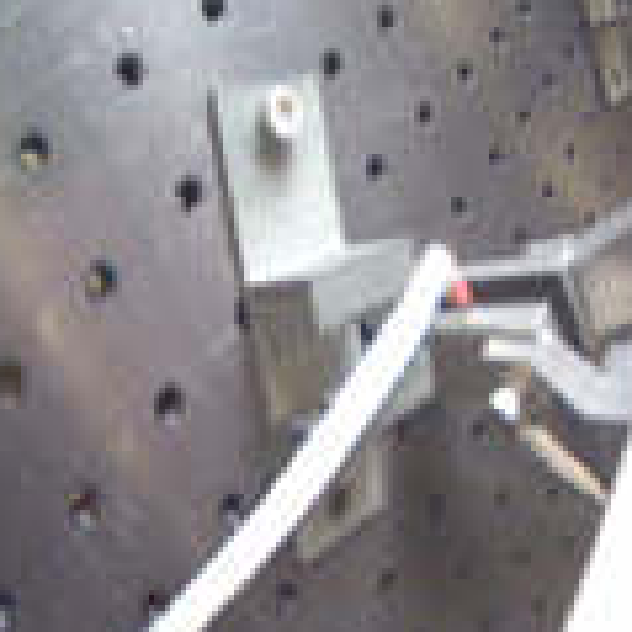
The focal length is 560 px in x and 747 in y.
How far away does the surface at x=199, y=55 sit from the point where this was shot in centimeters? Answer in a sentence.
From the viewpoint of this photo, the surface at x=199, y=55 is 11.7 cm away.

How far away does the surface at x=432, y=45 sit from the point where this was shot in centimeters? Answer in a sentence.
From the viewpoint of this photo, the surface at x=432, y=45 is 16.1 cm away.

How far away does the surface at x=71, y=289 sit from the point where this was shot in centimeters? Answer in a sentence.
From the viewpoint of this photo, the surface at x=71, y=289 is 10.2 cm away.

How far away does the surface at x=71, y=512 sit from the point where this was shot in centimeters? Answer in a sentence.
From the viewpoint of this photo, the surface at x=71, y=512 is 10.7 cm away.

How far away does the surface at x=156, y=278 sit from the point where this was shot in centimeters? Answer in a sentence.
From the viewpoint of this photo, the surface at x=156, y=278 is 11.3 cm away.

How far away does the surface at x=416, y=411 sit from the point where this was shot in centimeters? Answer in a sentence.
From the viewpoint of this photo, the surface at x=416, y=411 is 15.5 cm away.

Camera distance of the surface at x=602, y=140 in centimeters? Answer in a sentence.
Judging by eye, the surface at x=602, y=140 is 22.7 cm from the camera.

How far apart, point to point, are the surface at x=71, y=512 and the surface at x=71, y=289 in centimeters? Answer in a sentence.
The distance separating the surface at x=71, y=512 and the surface at x=71, y=289 is roughly 3.5 cm.

